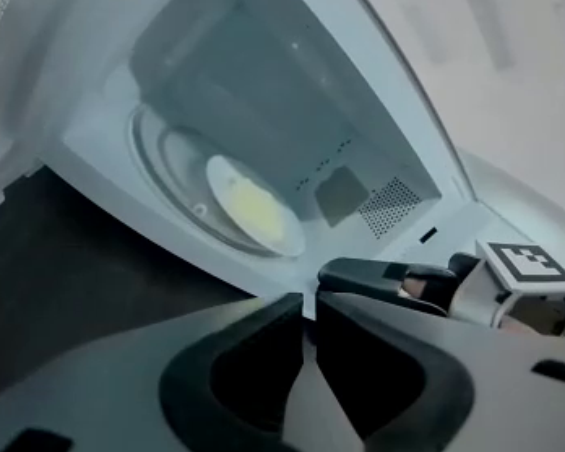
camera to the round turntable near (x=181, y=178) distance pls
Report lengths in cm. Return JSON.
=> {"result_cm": 23.7}
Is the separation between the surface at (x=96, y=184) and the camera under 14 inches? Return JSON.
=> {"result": true}
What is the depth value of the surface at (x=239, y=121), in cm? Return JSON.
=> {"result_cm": 37.5}
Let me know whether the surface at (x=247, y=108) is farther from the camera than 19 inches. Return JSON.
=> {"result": false}
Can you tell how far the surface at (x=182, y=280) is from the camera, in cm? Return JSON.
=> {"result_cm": 23.2}
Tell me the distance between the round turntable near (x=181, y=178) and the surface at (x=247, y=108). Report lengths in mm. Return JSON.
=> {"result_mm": 196}
